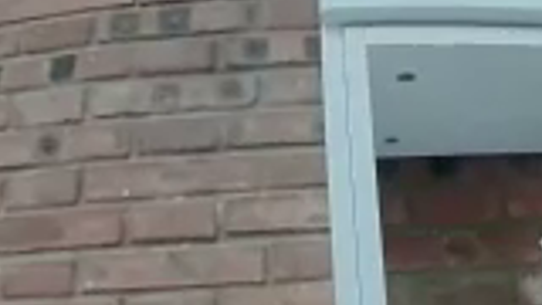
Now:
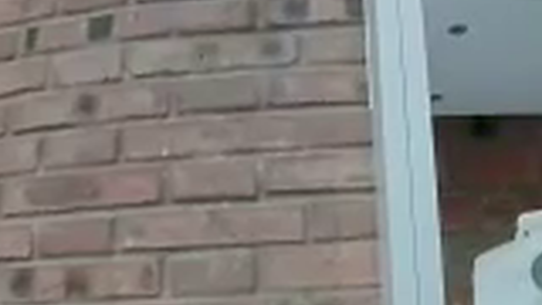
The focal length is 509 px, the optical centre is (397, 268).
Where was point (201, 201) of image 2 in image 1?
[161, 243]
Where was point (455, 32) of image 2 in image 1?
[403, 79]
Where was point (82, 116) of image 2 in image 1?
[45, 157]
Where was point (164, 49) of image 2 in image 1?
[125, 89]
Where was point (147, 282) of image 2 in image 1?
out of view
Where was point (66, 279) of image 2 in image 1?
out of view
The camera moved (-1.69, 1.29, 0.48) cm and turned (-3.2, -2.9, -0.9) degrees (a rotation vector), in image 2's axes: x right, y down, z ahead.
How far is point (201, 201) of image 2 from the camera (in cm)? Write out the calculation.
In image 1: (161, 243)
Lens distortion: too large to triangulate
Estimated depth ≈ 60.5 cm
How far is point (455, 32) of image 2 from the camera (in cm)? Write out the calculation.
In image 1: (403, 79)
Lens distortion: too large to triangulate
Estimated depth ≈ 37.7 cm
